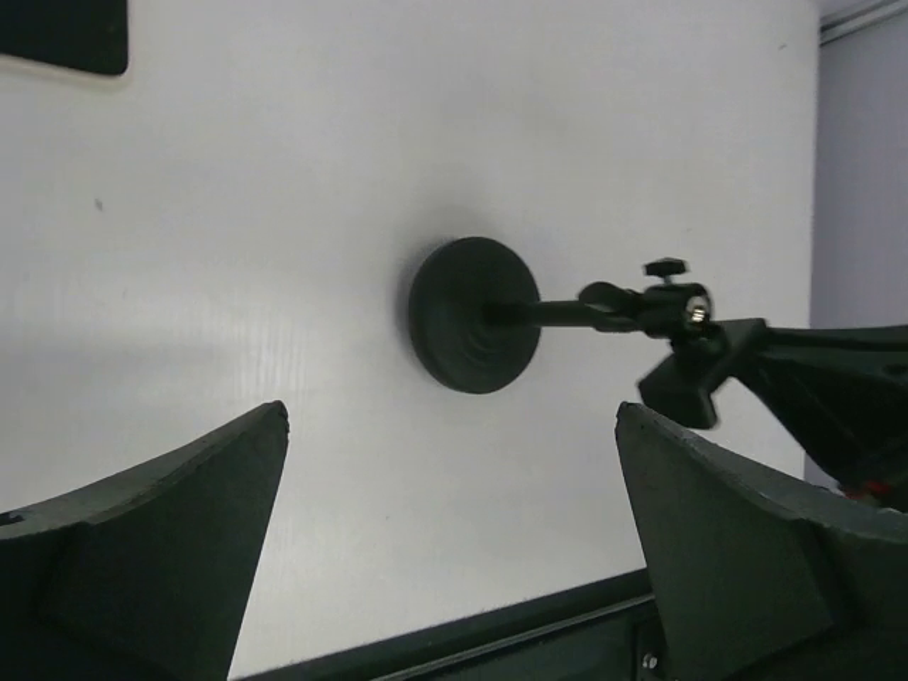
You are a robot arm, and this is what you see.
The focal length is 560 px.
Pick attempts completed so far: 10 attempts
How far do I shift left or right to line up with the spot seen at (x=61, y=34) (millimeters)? 195 mm to the left
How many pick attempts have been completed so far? 10 attempts
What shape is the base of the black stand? The base is a round, flat disc.
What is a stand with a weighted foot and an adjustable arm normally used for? Holding something in position
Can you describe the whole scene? A pale tabletop is seen from above, with a black stand on a disc-like foot near the middle and a jointed arm reaching to the right. Two dark gripper fingers come in from the lower corners, and part of a dark flat object shows at the top left.
